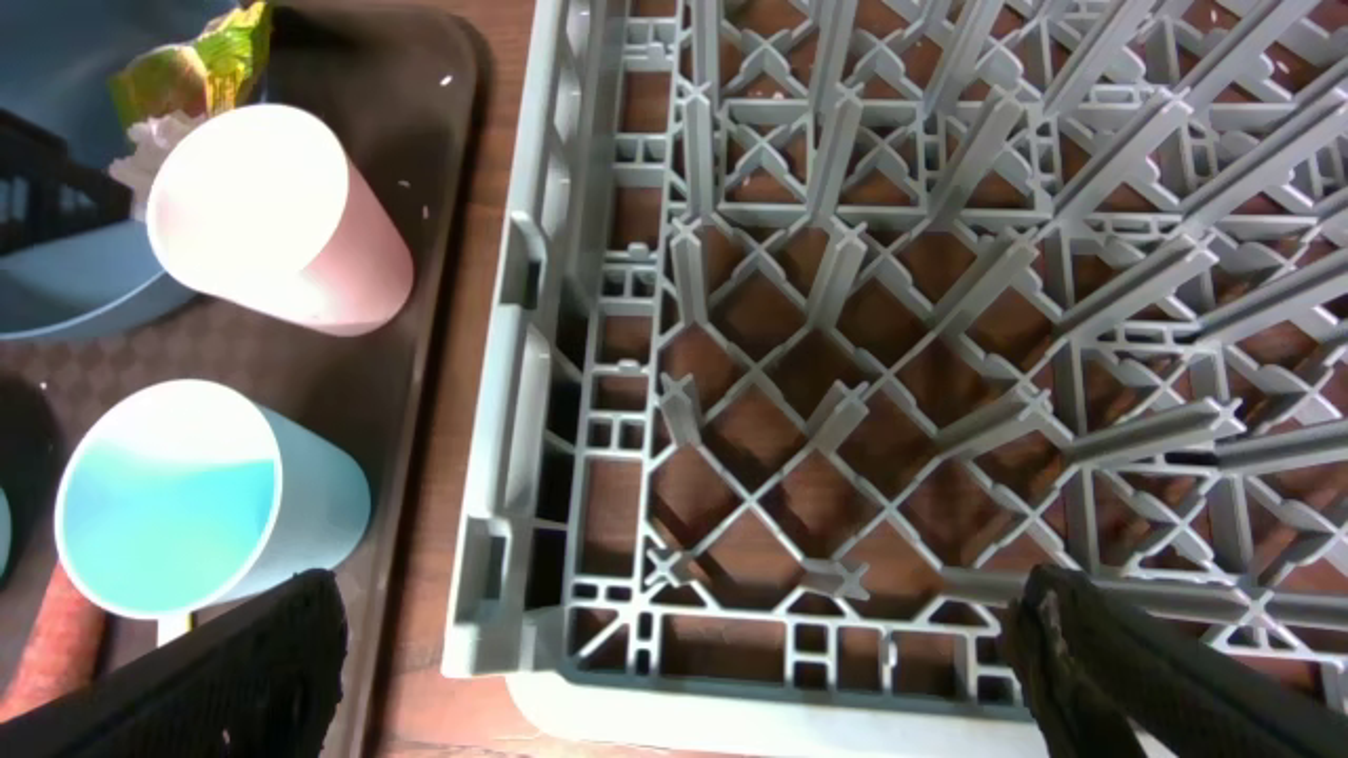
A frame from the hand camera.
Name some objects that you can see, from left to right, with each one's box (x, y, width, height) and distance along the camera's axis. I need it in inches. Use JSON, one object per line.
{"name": "dark brown tray", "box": [0, 0, 478, 756], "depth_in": 14.1}
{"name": "blue bowl", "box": [0, 0, 236, 341], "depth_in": 14.1}
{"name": "light blue cup", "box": [55, 379, 316, 240], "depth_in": 10.4}
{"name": "green yellow snack wrapper", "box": [110, 2, 162, 126], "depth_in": 11.2}
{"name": "pink cup", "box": [145, 103, 268, 234], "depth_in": 10.8}
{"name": "gray plastic dish rack", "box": [442, 0, 906, 754], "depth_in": 11.8}

